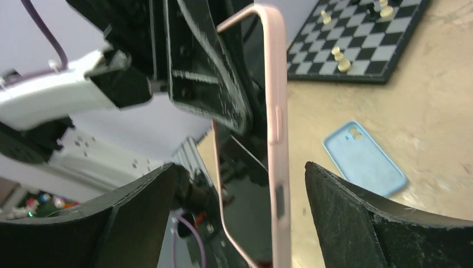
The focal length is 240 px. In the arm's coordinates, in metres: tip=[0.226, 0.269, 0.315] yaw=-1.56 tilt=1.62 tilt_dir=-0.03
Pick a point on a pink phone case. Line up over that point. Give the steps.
Pink phone case: at (270, 15)
Where the gripper would land: (243, 184)
Offset right in the image ≈ 0.067 m
Offset up in the image ≈ 0.025 m
Image right, in the arm's axes = (cos(yaw), sin(yaw)) = (cos(-1.56), sin(-1.56)) = (0.011, -1.000)
Image up, in the arm's axes = (-sin(yaw), cos(yaw)) = (1.000, 0.011)
Move = offset right · image right + offset up · image up = 0.067 · (0.011, -1.000) + 0.025 · (1.000, 0.011) = (0.026, -0.067) m
New position = tip + move = (0.226, 0.269) + (0.026, -0.067) = (0.252, 0.202) m
Length of the move = √(0.026² + (-0.067)²) = 0.072 m
Lined up to begin with (within 0.02 m)? 0.072 ≥ 0.02, so no
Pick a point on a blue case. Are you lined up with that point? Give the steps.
Blue case: at (365, 164)
Where the gripper would land: (243, 184)
Offset right in the image ≈ 0.046 m
Offset up in the image ≈ 0.170 m
Image right, in the arm's axes = (cos(yaw), sin(yaw)) = (cos(-1.56), sin(-1.56)) = (0.011, -1.000)
Image up, in the arm's axes = (-sin(yaw), cos(yaw)) = (1.000, 0.011)
Move = offset right · image right + offset up · image up = 0.046 · (0.011, -1.000) + 0.170 · (1.000, 0.011) = (0.171, -0.044) m
New position = tip + move = (0.226, 0.269) + (0.171, -0.044) = (0.397, 0.225) m
Length of the move = √(0.171² + (-0.044)²) = 0.177 m
Lined up (within 0.02 m)? 0.177 ≥ 0.02, so no
